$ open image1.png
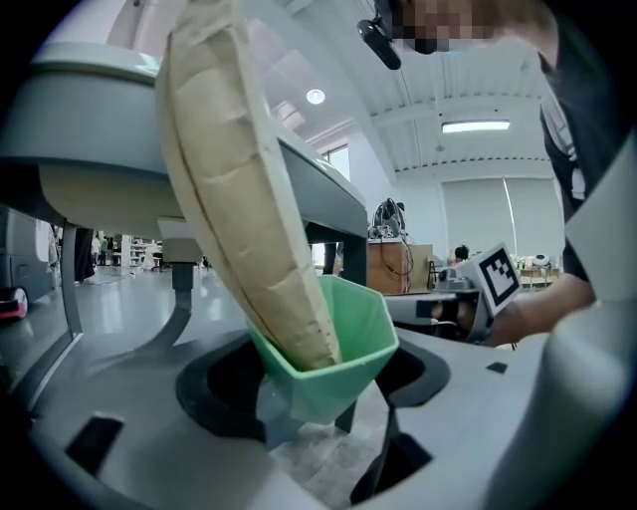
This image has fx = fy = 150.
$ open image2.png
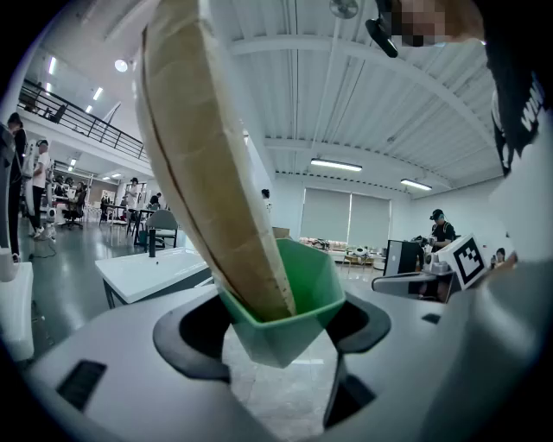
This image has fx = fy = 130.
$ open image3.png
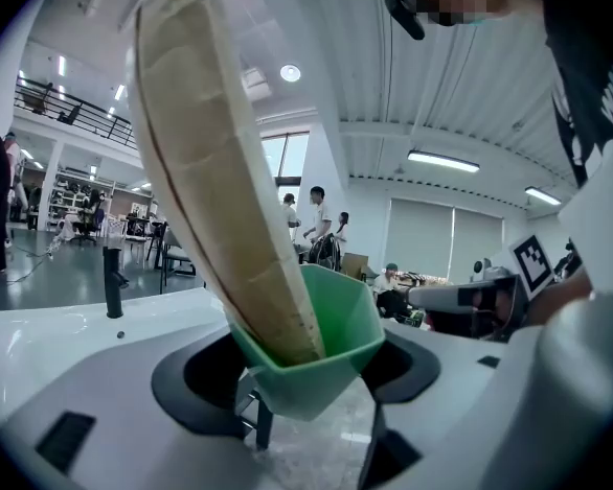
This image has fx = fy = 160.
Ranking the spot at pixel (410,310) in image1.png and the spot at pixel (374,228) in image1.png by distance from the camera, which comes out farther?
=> The spot at pixel (374,228) in image1.png
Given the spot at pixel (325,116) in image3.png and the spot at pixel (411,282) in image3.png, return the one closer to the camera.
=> The spot at pixel (325,116) in image3.png
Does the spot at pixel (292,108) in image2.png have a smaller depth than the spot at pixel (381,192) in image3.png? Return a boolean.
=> True
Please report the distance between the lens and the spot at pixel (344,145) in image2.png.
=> 235.6 cm
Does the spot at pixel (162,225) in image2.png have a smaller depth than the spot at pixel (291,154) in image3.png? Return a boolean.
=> True
